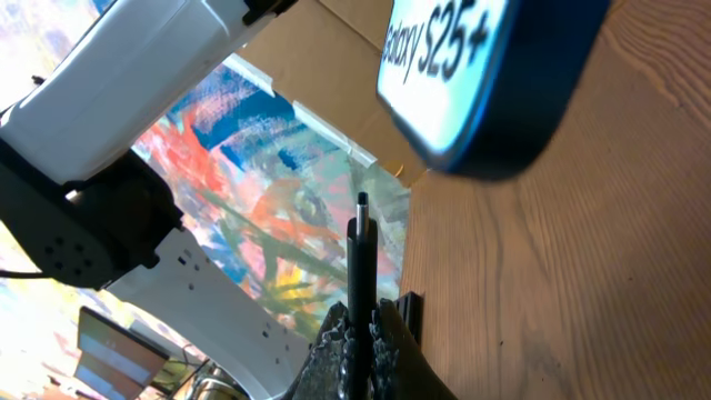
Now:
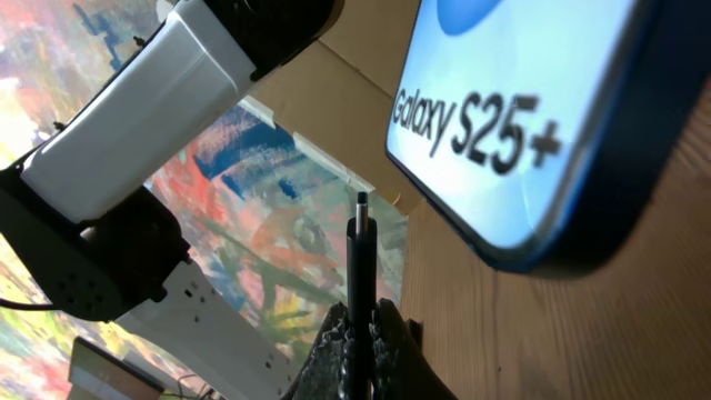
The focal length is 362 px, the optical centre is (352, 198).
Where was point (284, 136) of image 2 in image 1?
[284, 104]
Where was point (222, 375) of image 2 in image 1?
[220, 345]
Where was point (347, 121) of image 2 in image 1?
[348, 89]
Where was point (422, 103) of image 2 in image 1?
moved
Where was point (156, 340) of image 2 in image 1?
[148, 308]
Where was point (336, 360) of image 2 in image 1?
on the gripper
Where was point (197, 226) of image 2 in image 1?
[196, 197]
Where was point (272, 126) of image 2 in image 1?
[271, 94]
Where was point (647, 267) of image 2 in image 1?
[662, 240]
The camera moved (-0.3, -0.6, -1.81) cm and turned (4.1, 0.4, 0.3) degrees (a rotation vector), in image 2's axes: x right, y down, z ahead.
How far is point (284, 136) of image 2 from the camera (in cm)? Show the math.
Match in image 1: (284, 104)
Lens distortion: small
Without the rotation = (284, 104) rotated by (-4.1, -0.4, -0.3) degrees = (282, 131)
Shift in y = 131 − 136 = -5 px, too small to triangulate
Depth by eye ≈ 86.9 cm
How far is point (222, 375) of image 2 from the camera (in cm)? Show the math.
Match in image 1: (220, 345)
Lens distortion: small
Without the rotation = (220, 345) rotated by (-4.1, -0.4, -0.3) degrees = (214, 377)
Shift in x = 214 − 222 = -8 px, too small to triangulate
Depth by eye ≈ 33.2 cm
